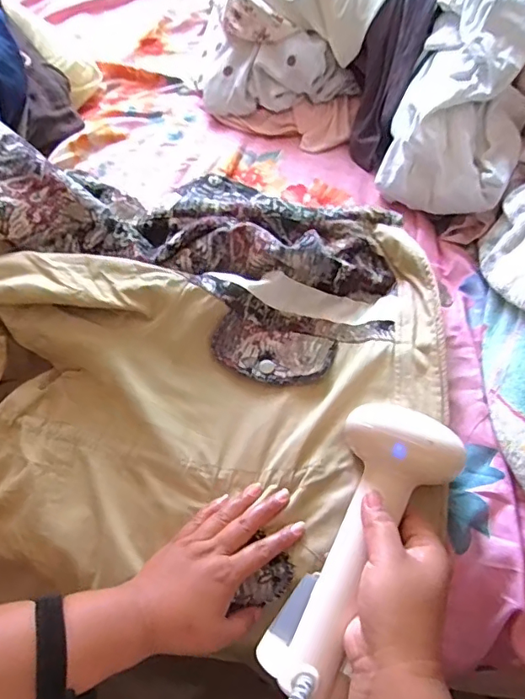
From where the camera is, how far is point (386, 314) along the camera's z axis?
57.0cm

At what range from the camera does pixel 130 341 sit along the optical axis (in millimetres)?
534

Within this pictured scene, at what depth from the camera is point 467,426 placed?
0.50m

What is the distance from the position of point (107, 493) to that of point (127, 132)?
1.843 ft

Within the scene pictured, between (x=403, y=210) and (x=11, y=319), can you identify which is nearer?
(x=11, y=319)

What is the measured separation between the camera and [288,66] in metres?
0.79

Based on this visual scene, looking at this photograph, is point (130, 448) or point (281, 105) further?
point (281, 105)

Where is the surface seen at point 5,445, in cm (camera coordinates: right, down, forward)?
(-25.5, 9.6, 49.6)

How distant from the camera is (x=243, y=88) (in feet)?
2.71

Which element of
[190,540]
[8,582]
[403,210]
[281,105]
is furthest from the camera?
[281,105]

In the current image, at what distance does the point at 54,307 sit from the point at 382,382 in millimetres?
338

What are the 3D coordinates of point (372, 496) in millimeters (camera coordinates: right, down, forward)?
(81, 111, 376)

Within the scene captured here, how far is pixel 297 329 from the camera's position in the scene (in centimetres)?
58.0

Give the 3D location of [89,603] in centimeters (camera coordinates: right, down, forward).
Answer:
(-13.6, 20.0, 37.9)

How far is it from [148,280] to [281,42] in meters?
0.46

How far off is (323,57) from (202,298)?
0.44m

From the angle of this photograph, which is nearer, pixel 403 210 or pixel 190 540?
pixel 190 540

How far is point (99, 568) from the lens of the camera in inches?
18.46

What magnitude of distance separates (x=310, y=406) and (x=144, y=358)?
0.18 meters

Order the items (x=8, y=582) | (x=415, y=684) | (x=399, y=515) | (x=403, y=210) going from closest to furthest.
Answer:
(x=415, y=684) → (x=399, y=515) → (x=8, y=582) → (x=403, y=210)

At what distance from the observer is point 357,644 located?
0.32 meters

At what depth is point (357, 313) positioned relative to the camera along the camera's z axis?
58.5 centimetres

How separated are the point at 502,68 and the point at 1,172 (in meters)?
0.56
